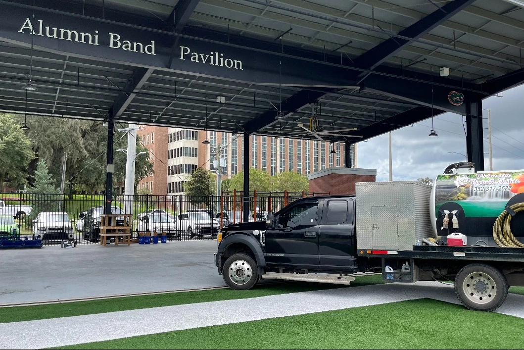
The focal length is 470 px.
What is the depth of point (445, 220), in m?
9.195
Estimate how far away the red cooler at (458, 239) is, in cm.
881.2
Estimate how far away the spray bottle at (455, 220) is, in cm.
909.4
